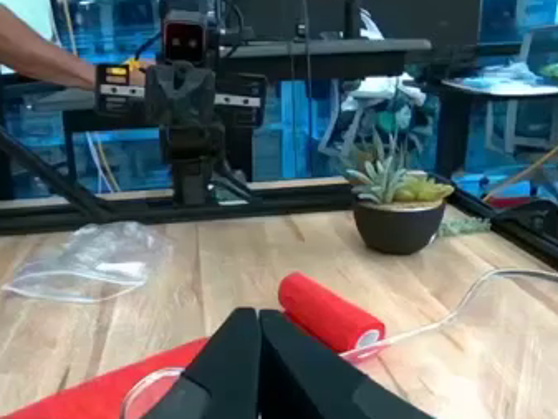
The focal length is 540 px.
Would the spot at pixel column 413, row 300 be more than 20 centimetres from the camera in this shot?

Yes

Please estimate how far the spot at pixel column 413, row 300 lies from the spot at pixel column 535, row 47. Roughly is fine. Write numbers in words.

Three hundred twenty-nine centimetres

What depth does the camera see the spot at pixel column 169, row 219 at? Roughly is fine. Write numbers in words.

Seventy-five centimetres

